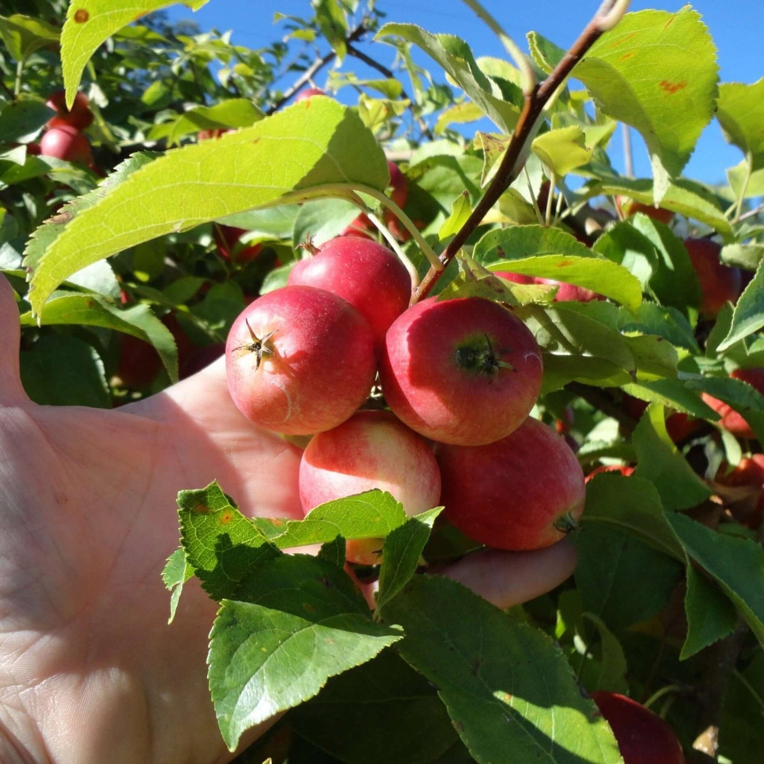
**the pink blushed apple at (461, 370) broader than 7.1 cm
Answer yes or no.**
no

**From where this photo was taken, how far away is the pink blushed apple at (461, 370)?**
28.0 cm

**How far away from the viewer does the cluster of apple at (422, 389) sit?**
28.2 cm

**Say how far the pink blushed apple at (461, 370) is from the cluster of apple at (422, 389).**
1.1 cm

